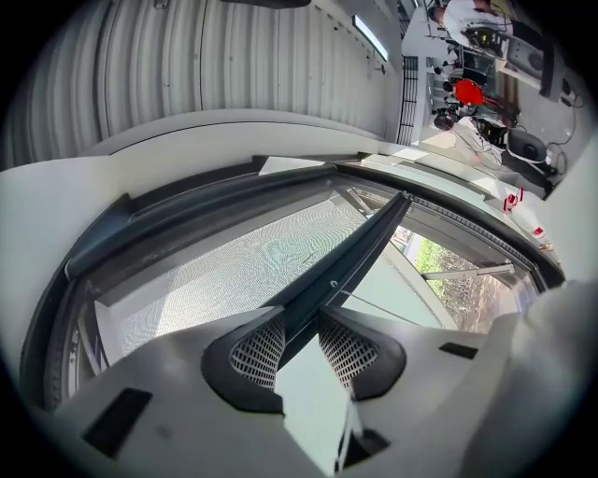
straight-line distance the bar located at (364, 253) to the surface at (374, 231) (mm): 50
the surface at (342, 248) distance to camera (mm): 152
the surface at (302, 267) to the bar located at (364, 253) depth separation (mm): 208
